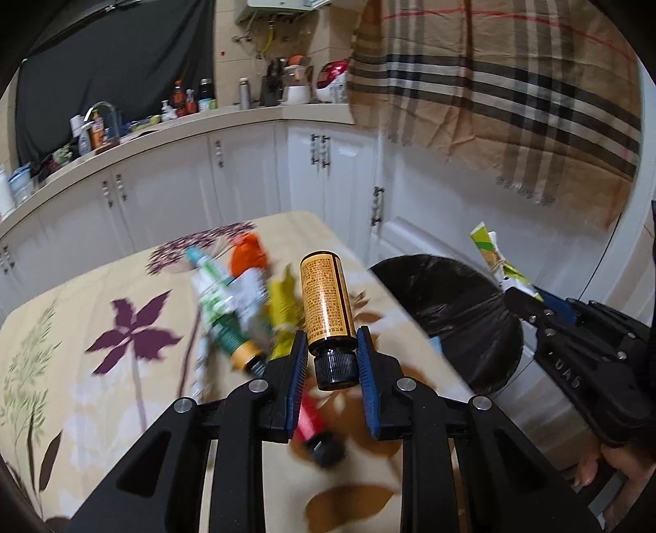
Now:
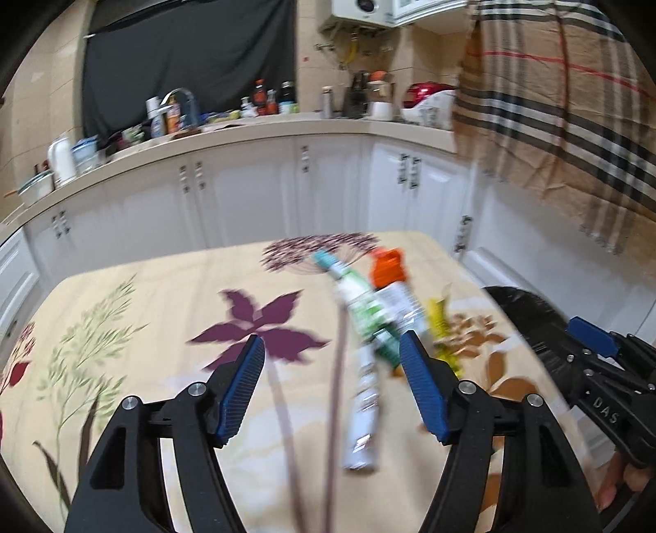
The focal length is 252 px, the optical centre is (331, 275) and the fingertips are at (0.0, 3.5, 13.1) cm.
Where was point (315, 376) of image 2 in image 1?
[168, 372]
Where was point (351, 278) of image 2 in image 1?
[204, 271]
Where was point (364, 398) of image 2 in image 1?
[195, 391]
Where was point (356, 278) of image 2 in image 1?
[208, 270]
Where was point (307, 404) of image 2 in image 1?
[158, 398]
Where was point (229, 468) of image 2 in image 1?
[107, 462]
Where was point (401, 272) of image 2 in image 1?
[260, 258]
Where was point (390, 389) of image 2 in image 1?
[230, 381]
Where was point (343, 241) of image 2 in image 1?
[221, 234]
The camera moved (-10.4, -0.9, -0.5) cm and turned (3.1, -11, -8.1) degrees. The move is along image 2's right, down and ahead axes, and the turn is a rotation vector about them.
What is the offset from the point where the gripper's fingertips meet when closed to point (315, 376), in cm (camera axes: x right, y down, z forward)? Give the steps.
In image 1: (168, 372)
Lens distortion: too large to triangulate
Depth: about 19.5 cm
Right of the camera: about -1.3 cm
Down from the camera: about 8.4 cm
Offset = (right, down, depth) - fingertips = (-1.3, 8.4, 19.5) - (0.0, 3.5, 13.1) = (-1.3, 4.9, 6.4) cm
Is that point where the fingertips would close? no
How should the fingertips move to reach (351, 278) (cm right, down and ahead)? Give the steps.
In image 1: (204, 271)
Lens distortion: too large to triangulate
Depth: about 26.5 cm
Right of the camera = (x - centre x) * depth / focal length = (351 - 331) * 26.5 / 252 = 2.1 cm
Down from the camera = (y - centre y) * depth / focal length = (278 - 275) * 26.5 / 252 = 0.3 cm
Offset = (right, down, depth) - fingertips = (2.1, 0.3, 26.5) - (0.0, 3.5, 13.1) = (2.1, -3.2, 13.4) cm
Is that point where the fingertips would close? no
